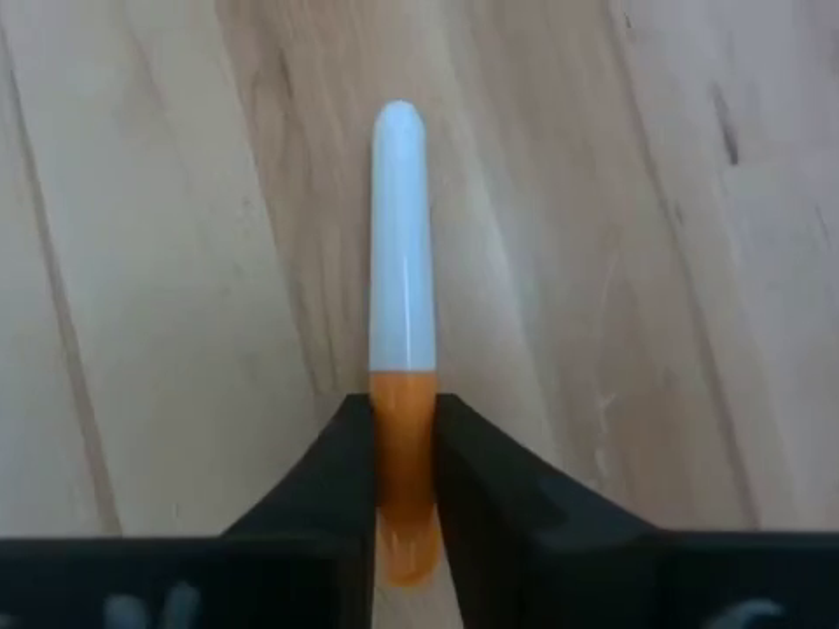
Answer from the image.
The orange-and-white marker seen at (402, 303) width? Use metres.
about 0.011 m
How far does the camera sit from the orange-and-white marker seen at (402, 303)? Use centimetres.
about 9.9 cm
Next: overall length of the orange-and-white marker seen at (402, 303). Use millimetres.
about 86 mm
